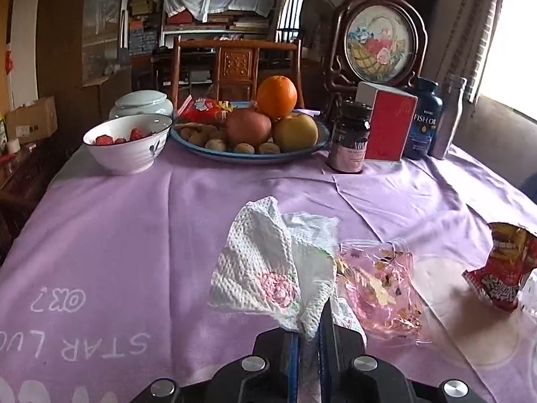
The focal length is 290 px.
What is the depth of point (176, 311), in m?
0.22
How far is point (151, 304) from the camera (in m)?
0.22
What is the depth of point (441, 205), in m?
0.45
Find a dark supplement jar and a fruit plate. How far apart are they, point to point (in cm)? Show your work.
Dark supplement jar: at (352, 139), depth ≈ 44.3 cm
Fruit plate: at (253, 139), depth ≈ 45.3 cm
Gap in the image plane ≈ 16.0 cm
Depth gap = 45.3 - 44.3 = 1.0 cm
Straight-line distance = sqrt(gap in the image plane^2 + depth gap^2) = sqrt(16.0^2 + 1.0^2) = 16.0 cm
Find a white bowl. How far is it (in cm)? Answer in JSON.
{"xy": [127, 144], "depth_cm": 33.0}
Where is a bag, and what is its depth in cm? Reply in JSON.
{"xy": [506, 264], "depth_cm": 25.1}
